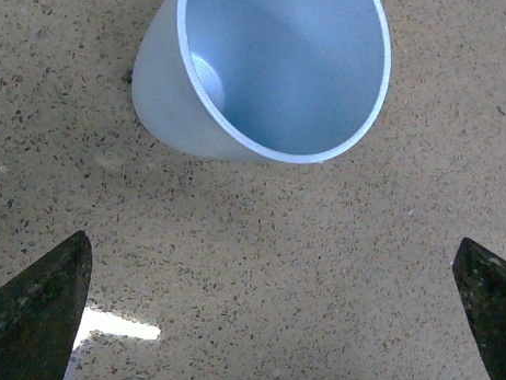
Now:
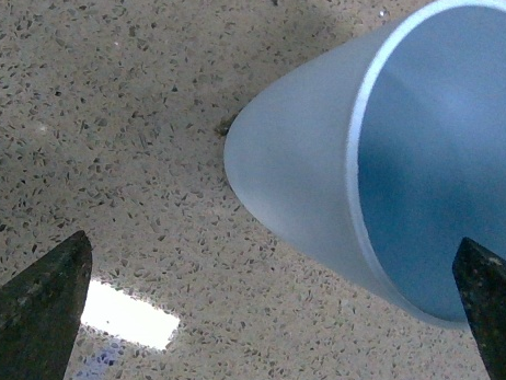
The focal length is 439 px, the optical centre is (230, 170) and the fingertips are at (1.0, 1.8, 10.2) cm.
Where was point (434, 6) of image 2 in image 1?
out of view
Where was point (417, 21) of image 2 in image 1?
out of view
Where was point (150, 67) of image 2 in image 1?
[56, 28]
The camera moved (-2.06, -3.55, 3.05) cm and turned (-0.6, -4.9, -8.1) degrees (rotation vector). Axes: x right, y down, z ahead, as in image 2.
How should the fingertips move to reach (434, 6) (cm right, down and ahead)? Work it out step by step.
Same point in image 1: out of view, so can't triangulate
Estimated depth ≈ 9.1 cm
Right of the camera = (x − centre x) × depth ÷ focal length = (434 − 230) × 9.1 ÷ 439 = 4.2 cm
Down from the camera = (y − centre y) × depth ÷ focal length = (6 − 170) × 9.1 ÷ 439 = -3.4 cm
From the fingertips = (right, down, depth) − fingertips = (4.2, -3.4, 9.1) − (1.0, 1.8, 10.2) = (3.2, -5.2, -1.1) cm
Would the fingertips close on that exact spot? no
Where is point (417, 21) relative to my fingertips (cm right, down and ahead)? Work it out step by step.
Same point in image 1: out of view, so can't triangulate
Estimated depth ≈ 9.0 cm
Right of the camera = (x − centre x) × depth ÷ focal length = (417 − 230) × 9.0 ÷ 439 = 3.8 cm
Down from the camera = (y − centre y) × depth ÷ focal length = (21 − 170) × 9.0 ÷ 439 = -3.1 cm
From the fingertips = (right, down, depth) − fingertips = (3.8, -3.1, 9.0) − (1.0, 1.8, 10.2) = (2.8, -4.9, -1.2) cm
Would the fingertips close on that exact spot? no
